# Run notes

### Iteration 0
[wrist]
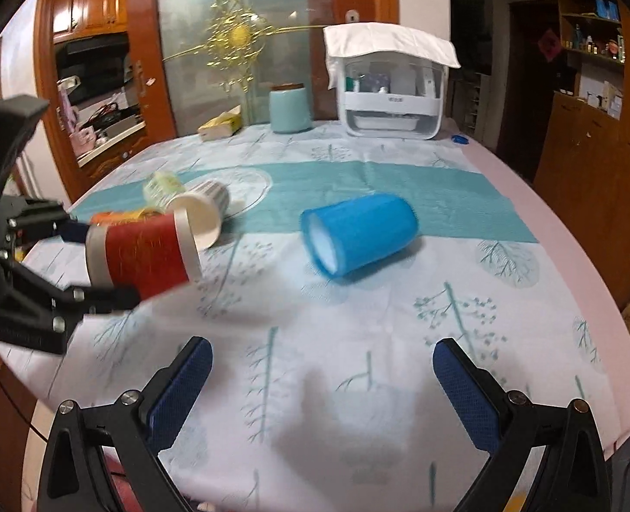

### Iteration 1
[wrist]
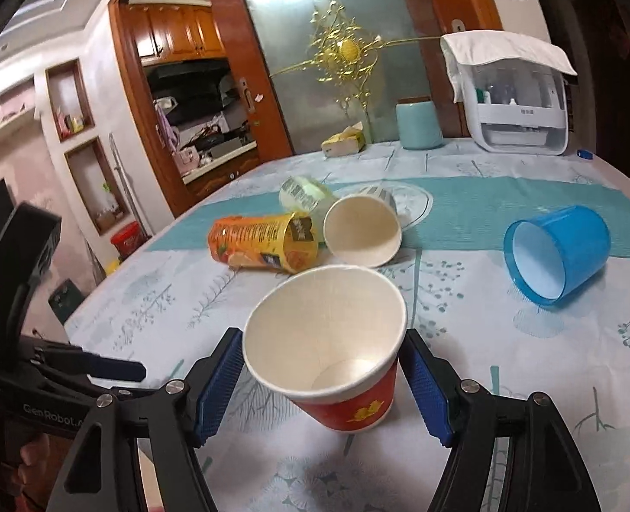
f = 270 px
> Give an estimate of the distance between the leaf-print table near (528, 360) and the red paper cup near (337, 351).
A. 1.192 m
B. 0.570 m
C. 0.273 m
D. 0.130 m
D. 0.130 m
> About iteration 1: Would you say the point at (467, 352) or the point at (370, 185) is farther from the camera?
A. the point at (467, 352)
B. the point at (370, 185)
B. the point at (370, 185)
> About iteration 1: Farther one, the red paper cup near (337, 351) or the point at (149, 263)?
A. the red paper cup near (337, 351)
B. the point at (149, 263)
B. the point at (149, 263)
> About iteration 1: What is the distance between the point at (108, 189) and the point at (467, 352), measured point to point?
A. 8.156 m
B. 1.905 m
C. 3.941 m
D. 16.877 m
B. 1.905 m
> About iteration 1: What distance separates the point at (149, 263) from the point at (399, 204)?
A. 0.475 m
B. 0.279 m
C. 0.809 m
A. 0.475 m
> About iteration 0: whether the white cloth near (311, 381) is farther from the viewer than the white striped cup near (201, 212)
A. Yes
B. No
B. No
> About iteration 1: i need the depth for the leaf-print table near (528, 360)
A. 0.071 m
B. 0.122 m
B. 0.122 m
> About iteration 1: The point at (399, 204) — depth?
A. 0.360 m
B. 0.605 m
A. 0.360 m
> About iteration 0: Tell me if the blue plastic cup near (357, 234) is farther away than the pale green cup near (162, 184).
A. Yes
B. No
B. No
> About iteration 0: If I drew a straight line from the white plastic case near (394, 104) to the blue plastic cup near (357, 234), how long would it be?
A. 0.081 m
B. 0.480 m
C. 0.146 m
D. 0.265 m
B. 0.480 m
